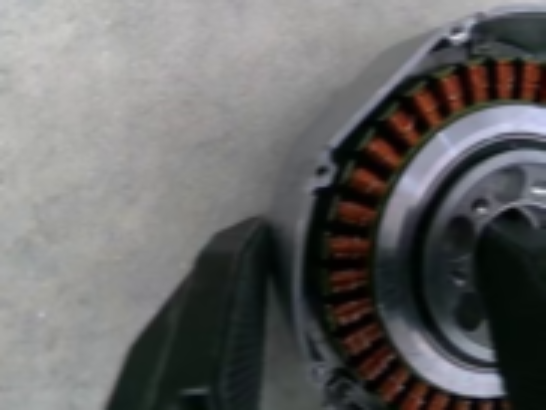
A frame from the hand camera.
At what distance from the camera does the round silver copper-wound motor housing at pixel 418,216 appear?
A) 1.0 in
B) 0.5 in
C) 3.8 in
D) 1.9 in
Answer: C)
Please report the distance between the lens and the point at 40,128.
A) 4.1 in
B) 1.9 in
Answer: A)
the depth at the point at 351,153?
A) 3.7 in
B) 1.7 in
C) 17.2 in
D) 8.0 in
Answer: A)
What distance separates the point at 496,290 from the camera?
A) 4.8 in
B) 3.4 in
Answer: B)
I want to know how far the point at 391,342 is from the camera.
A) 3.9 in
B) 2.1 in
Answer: A)
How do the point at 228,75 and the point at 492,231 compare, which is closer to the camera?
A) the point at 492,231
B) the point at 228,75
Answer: A)
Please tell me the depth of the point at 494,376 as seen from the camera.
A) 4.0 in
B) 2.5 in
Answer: A)
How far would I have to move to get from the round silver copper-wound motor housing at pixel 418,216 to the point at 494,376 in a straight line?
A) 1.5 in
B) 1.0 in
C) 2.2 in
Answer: A)
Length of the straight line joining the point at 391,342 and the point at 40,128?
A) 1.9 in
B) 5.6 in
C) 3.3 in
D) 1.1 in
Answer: C)
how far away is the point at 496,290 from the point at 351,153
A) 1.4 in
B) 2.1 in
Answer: A)
